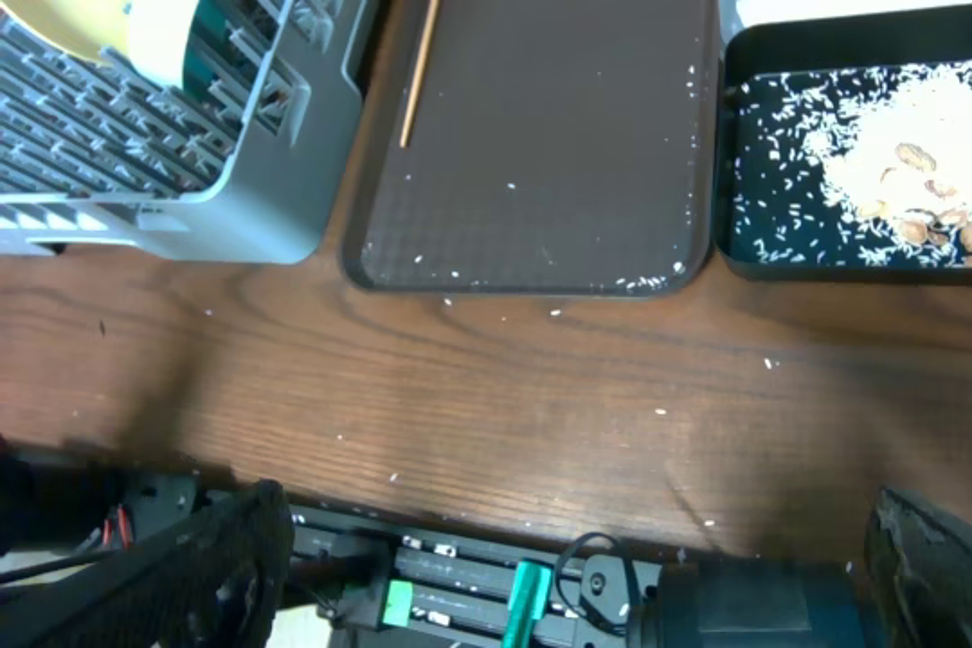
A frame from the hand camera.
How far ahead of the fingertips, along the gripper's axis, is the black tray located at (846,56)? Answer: About 381 millimetres, forward only.
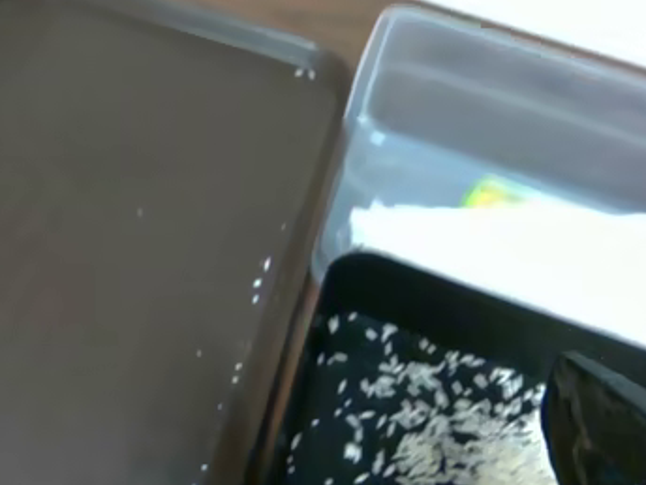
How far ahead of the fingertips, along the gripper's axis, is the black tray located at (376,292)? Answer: About 184 millimetres, forward only.
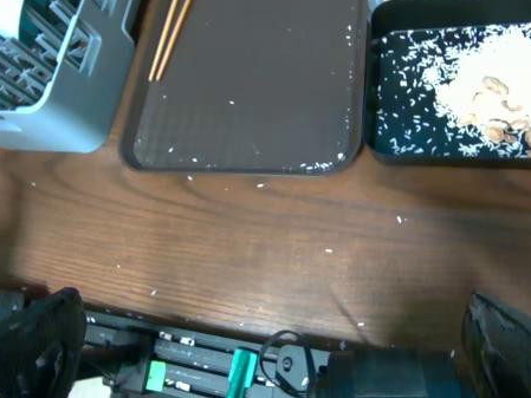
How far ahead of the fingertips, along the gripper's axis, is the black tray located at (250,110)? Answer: About 381 millimetres, forward only.
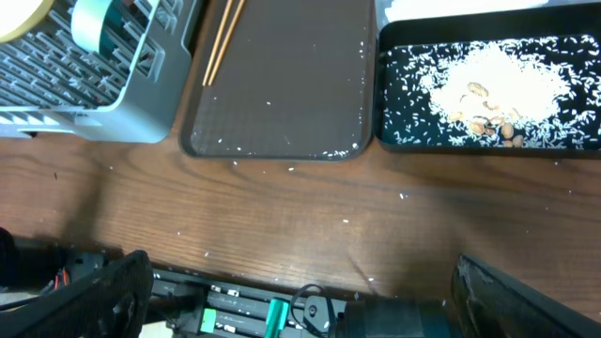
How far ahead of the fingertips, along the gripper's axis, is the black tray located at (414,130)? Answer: About 303 millimetres, forward only.
